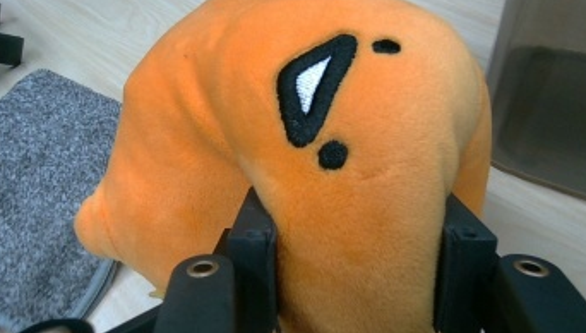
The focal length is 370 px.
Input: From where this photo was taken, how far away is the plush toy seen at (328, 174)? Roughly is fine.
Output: Roughly 73 millimetres.
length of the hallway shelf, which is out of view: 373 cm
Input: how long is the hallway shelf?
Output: 373 cm
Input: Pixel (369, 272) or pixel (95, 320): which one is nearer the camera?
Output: Pixel (369, 272).
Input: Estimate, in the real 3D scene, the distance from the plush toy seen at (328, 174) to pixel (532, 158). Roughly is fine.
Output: Roughly 177 millimetres.
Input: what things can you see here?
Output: an orange plush toy, black gripper fingers, a grey mat and part of a greyish see-through bin or container.
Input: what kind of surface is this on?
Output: it's a pale, wood-look floor with a grey mat on the left.
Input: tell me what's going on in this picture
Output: a black gripper is around an orange plush toy with an embroidered face, above a pale floor with a grey mat off to the left.
